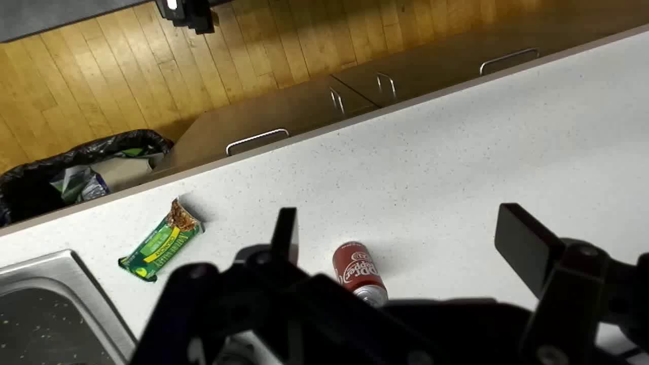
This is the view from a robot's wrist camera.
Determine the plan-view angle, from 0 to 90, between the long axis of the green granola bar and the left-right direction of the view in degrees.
45
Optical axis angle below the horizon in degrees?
67
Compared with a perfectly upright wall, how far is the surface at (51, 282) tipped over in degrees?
83
